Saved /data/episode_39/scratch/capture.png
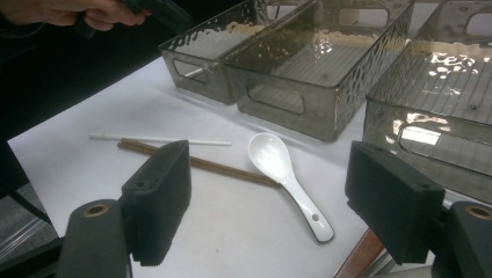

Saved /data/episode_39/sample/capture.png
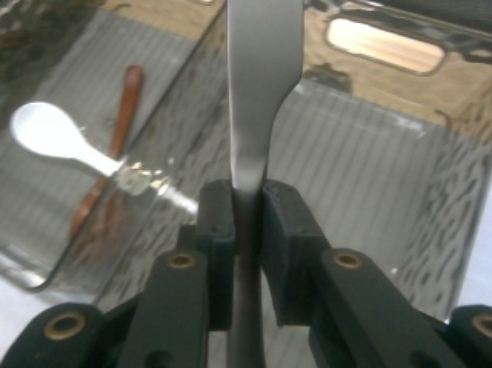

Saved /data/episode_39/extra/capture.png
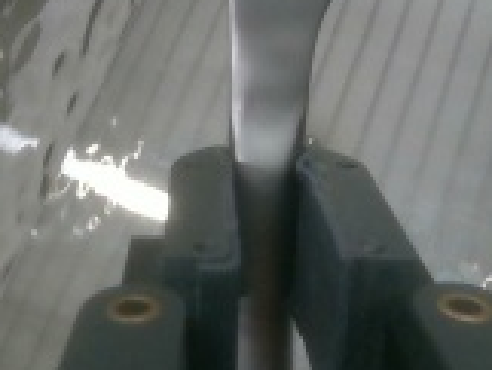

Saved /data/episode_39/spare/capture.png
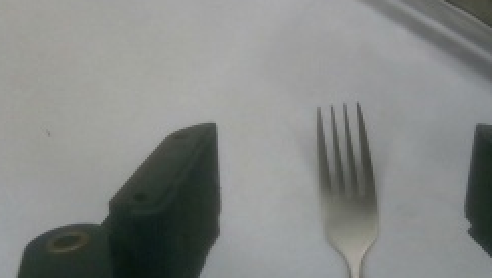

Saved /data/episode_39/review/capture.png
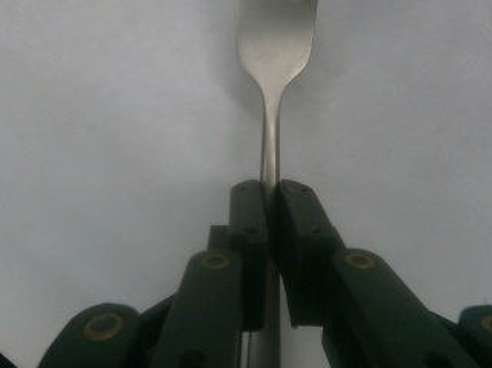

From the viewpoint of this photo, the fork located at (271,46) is 8.4 centimeters away.
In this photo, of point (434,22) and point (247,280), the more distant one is point (434,22).
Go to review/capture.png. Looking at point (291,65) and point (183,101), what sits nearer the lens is point (291,65).
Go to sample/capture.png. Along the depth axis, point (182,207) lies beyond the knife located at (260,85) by 17.0 centimeters.
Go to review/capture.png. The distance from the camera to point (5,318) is 13.1 centimeters.
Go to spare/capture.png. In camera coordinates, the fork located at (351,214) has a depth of 18.5 centimeters.
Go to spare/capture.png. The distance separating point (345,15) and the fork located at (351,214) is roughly 9.4 centimeters.
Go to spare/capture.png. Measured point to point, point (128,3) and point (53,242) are 18.9 centimeters apart.
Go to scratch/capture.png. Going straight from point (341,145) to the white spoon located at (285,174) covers 7.9 centimeters.
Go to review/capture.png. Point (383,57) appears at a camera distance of 12.2 centimeters.
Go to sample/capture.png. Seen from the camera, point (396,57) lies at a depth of 25.9 centimeters.
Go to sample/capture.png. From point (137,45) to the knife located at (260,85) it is 27.9 centimeters.
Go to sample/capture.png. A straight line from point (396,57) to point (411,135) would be 6.2 centimeters long.
